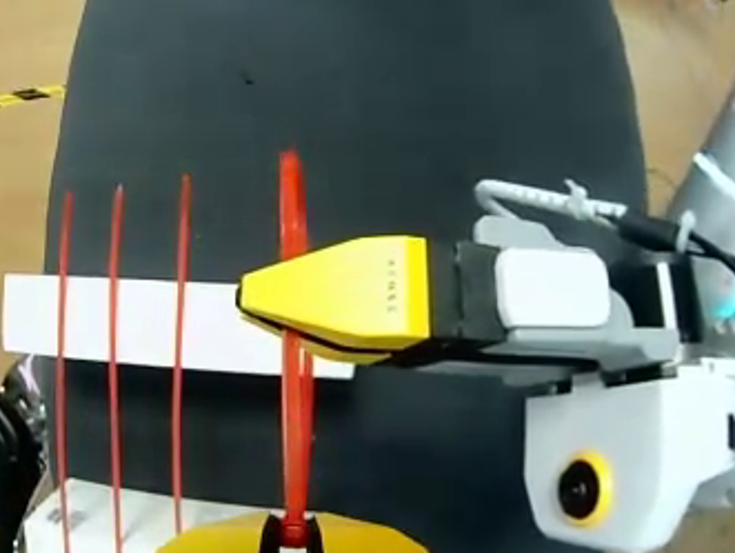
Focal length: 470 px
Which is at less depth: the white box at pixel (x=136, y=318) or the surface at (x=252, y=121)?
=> the white box at pixel (x=136, y=318)
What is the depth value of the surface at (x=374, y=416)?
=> 44.9 cm
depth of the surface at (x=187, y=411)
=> 41.4 cm
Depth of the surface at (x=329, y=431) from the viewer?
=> 43.9 cm
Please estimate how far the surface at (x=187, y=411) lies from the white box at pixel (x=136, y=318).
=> 14.7 cm
